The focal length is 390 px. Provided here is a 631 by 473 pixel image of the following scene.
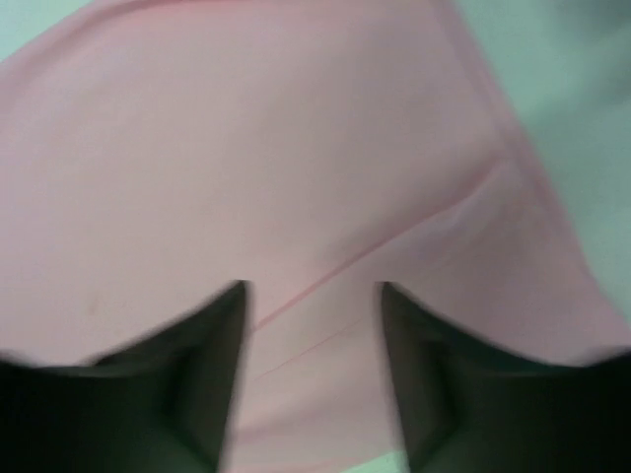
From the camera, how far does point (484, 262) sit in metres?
0.221

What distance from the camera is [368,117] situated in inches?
8.96

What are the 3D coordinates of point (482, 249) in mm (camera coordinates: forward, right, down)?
(220, 96, 8)

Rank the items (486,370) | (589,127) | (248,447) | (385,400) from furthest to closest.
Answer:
(248,447) > (385,400) > (589,127) > (486,370)

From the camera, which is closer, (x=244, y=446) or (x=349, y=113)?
(x=349, y=113)

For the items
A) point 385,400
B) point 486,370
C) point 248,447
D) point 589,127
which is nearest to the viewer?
point 486,370

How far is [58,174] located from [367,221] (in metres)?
0.218

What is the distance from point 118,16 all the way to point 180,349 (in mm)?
262

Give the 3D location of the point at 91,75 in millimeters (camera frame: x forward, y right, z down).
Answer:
(261, -151, -109)

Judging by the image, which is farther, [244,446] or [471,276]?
[244,446]

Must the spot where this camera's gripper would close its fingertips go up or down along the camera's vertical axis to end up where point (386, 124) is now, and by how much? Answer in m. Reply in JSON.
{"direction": "up", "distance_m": 0.083}

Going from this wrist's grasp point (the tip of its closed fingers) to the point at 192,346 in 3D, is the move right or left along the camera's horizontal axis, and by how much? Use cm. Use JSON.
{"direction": "left", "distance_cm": 2.4}

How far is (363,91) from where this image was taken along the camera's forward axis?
227 mm

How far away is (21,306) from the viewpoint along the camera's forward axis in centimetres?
28.6

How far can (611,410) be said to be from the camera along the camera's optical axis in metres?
0.034

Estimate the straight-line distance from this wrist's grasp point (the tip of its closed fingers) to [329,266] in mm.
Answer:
90

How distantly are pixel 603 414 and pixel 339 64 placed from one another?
227 millimetres

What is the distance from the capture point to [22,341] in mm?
288

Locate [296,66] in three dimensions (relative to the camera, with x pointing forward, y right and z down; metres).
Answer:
(0.234, -0.010, -0.102)

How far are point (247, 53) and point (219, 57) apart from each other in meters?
0.019

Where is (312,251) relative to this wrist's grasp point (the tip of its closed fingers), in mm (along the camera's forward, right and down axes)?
(90, 2, -9)

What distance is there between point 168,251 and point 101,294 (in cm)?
6.2

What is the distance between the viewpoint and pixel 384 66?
22.4 centimetres

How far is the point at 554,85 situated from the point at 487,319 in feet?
0.440

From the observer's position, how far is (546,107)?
0.209m

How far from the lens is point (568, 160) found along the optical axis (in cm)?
20.9

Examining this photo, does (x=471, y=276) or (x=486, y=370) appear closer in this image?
(x=486, y=370)
